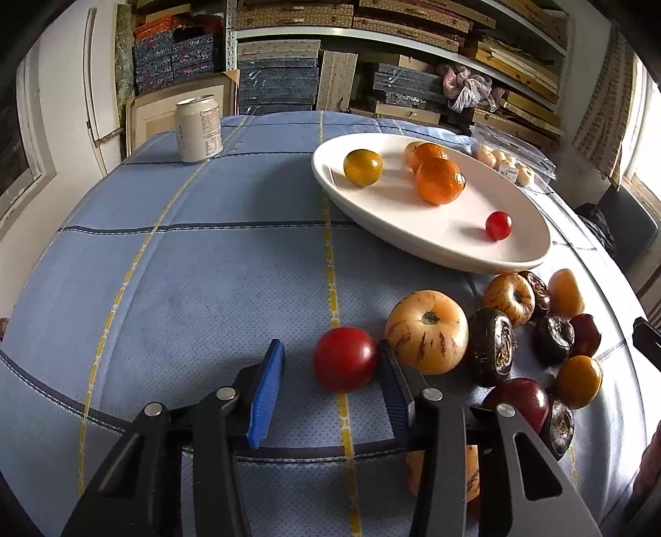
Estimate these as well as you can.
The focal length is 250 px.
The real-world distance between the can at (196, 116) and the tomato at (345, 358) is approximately 320mm.
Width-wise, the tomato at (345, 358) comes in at 29mm.
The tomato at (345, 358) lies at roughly 104mm from the camera.
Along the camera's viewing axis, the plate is 201mm out.
